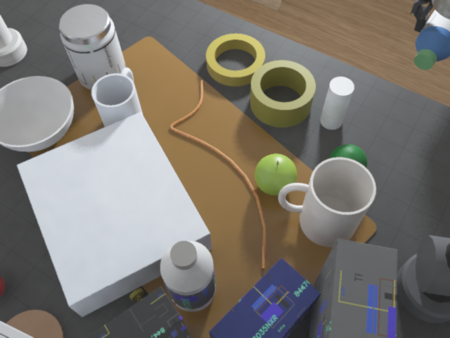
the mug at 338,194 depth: 26.9 inches.
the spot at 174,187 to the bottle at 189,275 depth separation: 4.8 inches.
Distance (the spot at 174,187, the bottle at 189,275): 6.2 inches.
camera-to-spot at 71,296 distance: 22.5 inches.
